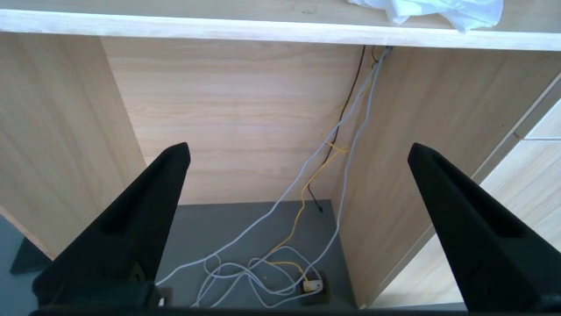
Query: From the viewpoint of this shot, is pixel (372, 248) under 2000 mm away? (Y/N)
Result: Y
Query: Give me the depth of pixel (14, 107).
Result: 478 mm
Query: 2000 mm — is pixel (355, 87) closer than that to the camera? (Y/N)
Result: Y
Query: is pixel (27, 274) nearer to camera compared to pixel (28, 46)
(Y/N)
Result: N
